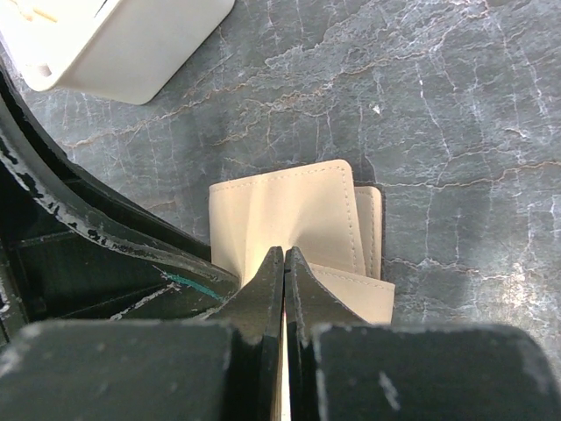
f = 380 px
Query: What's the depth of the spot at pixel column 462, row 215 in this frame? A rough figure will do.
Result: around 15 cm
Query: What depth does the camera see the spot at pixel column 83, row 63 at? A rough figure will do.
Result: around 16 cm
Query: By how much does the camera's distance to the spot at pixel column 164, row 151 exceed its distance to the spot at pixel column 60, row 258? A rough figure will do.
Result: around 10 cm
Query: depth from camera for the spot at pixel column 287, row 22
A rough figure will do.
Result: around 18 cm
Query: What is the true 3D distance from the spot at pixel column 394, row 300 to the spot at pixel column 83, row 63? A rough figure will do.
Result: around 16 cm
Query: I need to know if the spot at pixel column 394, row 300 is closer than 6 cm to the camera.
Result: no
Query: Give the depth of the spot at pixel column 460, row 211 relative to the camera. A rough figure will do.
Result: around 15 cm
